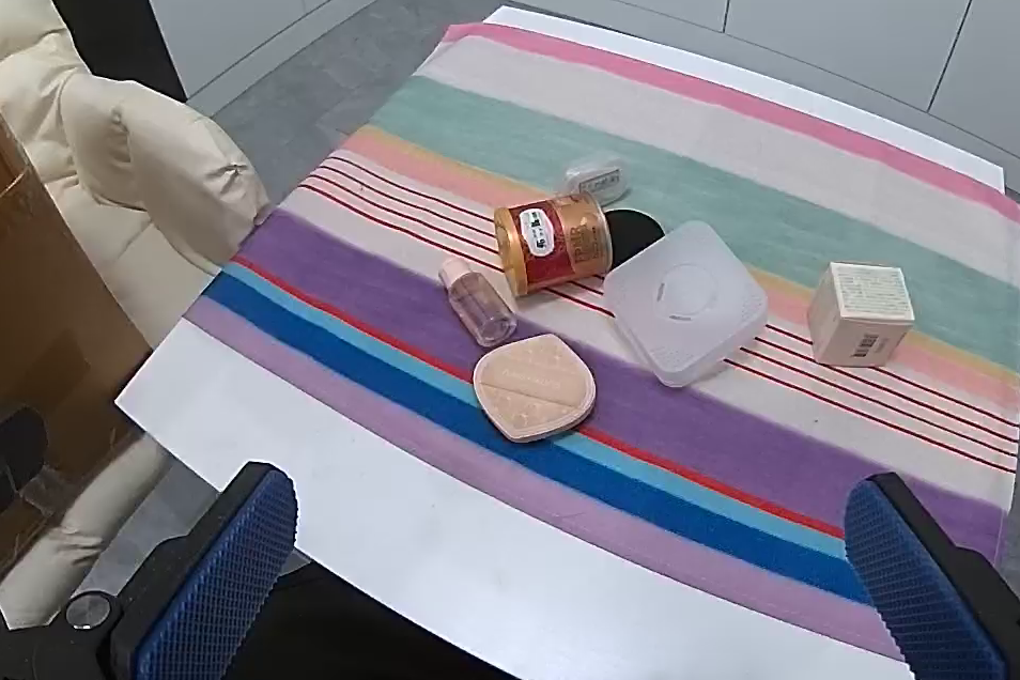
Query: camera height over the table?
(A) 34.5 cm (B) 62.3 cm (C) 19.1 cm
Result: (A)
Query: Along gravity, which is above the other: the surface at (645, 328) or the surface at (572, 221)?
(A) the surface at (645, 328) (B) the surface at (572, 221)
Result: (B)
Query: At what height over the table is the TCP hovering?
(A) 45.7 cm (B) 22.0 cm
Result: (B)
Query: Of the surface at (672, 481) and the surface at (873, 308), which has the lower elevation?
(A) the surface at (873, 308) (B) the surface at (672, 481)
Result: (B)
